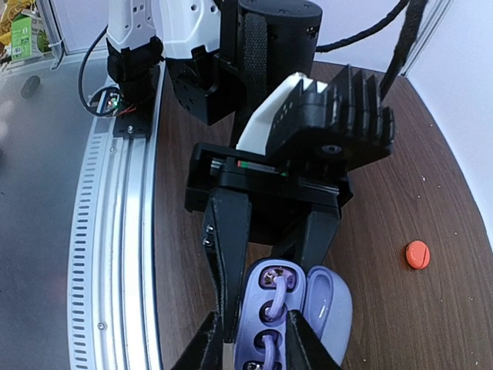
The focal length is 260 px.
If the camera pans right, will the aluminium rail at (115, 231) drift toward the middle of the frame?
no
Panning which way, left or right, would be a mistake if you want the aluminium rail at (115, 231) centred in the shot?
right
